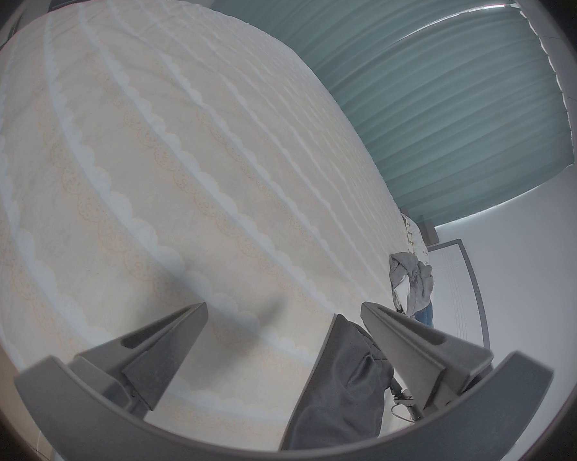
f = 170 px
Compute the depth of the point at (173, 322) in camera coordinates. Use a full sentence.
Looking through the camera, the point at (173, 322) is about 0.063 m away.
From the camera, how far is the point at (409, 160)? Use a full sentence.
Looking through the camera, the point at (409, 160) is about 1.213 m away.
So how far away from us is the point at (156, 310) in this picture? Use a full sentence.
The distance from the camera to the point at (156, 310) is 0.092 m.
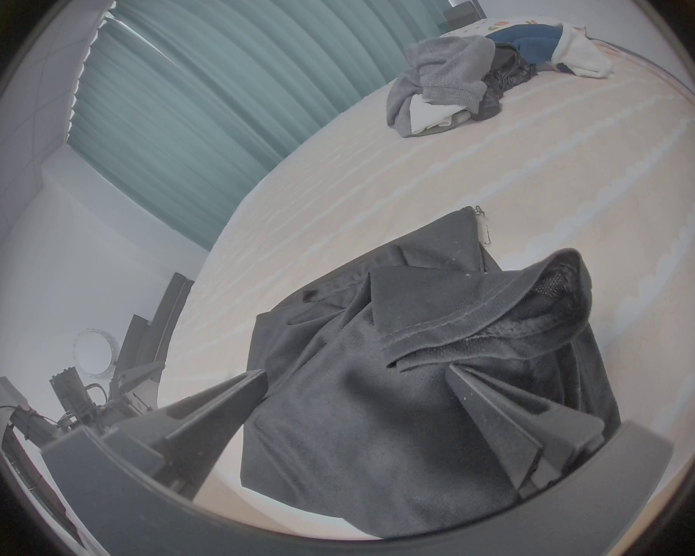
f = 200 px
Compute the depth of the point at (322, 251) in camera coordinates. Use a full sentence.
Looking through the camera, the point at (322, 251) is about 0.270 m away.
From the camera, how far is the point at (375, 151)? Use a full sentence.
Looking through the camera, the point at (375, 151) is about 0.337 m away.
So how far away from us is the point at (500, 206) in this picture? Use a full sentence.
The distance from the camera to the point at (500, 206) is 0.139 m.
